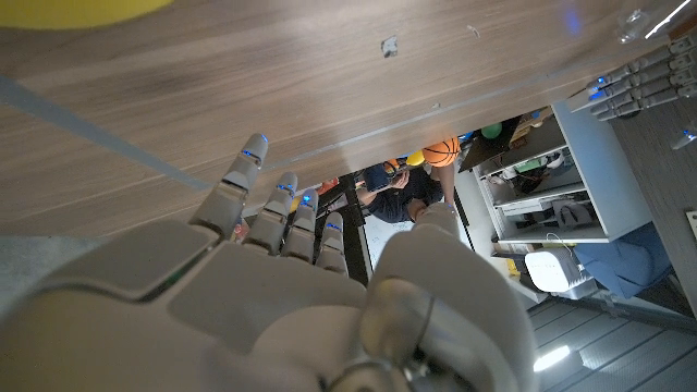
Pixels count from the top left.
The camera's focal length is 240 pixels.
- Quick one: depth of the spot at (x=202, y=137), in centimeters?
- 26.2 cm
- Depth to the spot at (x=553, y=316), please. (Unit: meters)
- 2.380 m
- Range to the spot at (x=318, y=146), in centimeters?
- 41.2 cm
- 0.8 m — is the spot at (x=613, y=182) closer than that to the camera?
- no
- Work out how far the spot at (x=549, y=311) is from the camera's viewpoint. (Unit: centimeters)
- 244.7 cm
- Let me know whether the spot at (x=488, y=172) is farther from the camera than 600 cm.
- no
